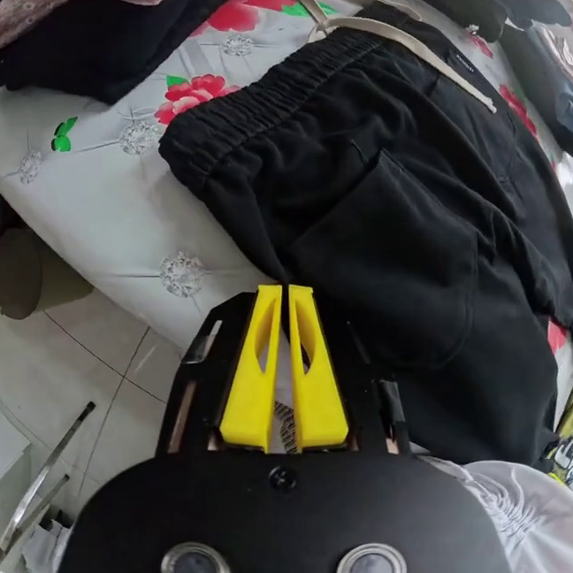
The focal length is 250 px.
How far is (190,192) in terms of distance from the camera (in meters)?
0.170

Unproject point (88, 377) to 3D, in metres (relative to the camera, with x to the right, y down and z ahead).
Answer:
(-0.921, 0.422, 0.894)

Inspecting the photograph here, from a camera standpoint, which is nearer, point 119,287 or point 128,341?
point 119,287

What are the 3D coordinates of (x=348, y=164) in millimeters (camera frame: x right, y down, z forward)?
(44, -86, 161)

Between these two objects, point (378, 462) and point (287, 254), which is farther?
point (287, 254)

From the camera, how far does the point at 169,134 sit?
0.500 ft

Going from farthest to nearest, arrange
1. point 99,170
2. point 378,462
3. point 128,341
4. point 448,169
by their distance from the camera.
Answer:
point 128,341 > point 448,169 > point 99,170 > point 378,462

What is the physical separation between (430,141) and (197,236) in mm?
227

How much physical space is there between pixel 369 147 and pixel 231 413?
0.195 m

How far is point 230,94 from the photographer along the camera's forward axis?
0.167m

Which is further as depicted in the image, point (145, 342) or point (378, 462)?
point (145, 342)

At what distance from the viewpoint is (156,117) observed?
0.535 ft

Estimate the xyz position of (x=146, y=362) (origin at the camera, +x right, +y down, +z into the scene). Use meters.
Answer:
(-0.621, 0.334, 0.971)

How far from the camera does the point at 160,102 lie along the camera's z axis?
16.3 cm

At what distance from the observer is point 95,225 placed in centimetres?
16.1

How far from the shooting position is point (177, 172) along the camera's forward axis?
0.161 metres

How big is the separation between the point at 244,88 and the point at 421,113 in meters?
0.164

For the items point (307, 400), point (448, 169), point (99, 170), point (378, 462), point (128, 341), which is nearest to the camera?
point (378, 462)

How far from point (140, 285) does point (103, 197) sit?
78mm

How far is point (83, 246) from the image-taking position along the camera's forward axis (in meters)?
0.164

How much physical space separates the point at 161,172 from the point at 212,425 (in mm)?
181

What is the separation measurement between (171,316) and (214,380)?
0.409ft

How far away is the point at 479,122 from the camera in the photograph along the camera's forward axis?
21.3 cm
